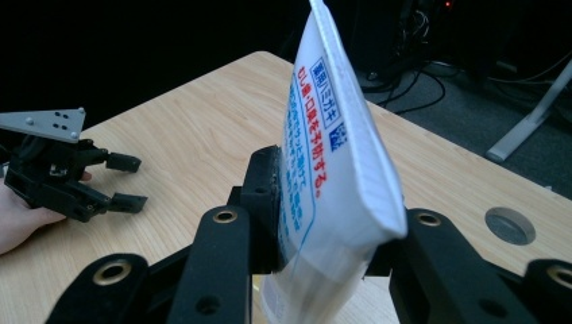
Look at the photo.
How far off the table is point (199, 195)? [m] Point (199, 195) is 0.000 metres above the table.
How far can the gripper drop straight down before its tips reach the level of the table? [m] The tool tip's height over the table is 0.216 metres.
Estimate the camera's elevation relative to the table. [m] The lens's height over the table is 0.303 metres.
